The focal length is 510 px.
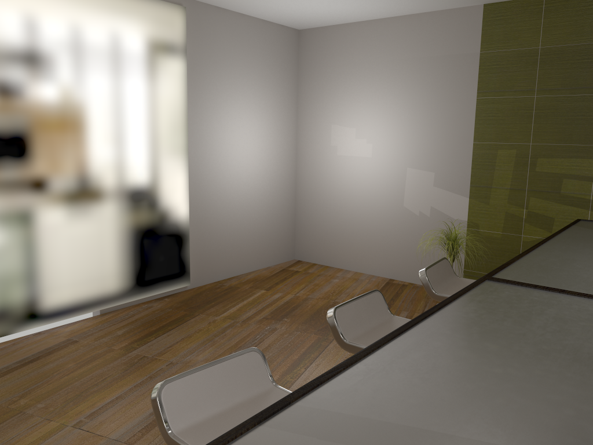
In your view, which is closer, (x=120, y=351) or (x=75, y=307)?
(x=120, y=351)

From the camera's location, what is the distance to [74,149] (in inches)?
157

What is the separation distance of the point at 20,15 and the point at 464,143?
3.87 meters

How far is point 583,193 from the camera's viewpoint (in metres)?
4.40

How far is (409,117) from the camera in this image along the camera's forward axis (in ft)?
17.4

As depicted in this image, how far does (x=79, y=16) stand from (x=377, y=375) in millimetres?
3968

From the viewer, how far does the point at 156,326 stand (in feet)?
13.5

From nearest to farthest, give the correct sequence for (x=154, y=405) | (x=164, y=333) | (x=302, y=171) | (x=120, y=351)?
(x=154, y=405) < (x=120, y=351) < (x=164, y=333) < (x=302, y=171)

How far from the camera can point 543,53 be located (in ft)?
14.6

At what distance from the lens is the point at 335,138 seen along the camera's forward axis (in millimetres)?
5874

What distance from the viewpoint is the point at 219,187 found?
529cm

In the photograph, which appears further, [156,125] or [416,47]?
[416,47]

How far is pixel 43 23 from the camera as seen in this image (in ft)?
12.1

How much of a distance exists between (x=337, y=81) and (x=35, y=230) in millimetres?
3501

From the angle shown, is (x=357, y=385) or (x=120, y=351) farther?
(x=120, y=351)

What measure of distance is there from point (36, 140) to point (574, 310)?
3.70 m

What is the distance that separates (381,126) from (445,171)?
0.86 m

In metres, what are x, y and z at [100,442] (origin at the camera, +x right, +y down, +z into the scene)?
(-0.98, 1.10, 2.56)

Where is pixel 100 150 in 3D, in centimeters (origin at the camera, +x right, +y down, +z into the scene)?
(-159, -58, 417)

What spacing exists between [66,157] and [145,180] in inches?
29.2

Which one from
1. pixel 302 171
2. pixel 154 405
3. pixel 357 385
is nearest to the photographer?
pixel 357 385

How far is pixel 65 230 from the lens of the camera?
4009mm

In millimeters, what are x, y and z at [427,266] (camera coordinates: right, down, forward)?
(693, 235, 2725)
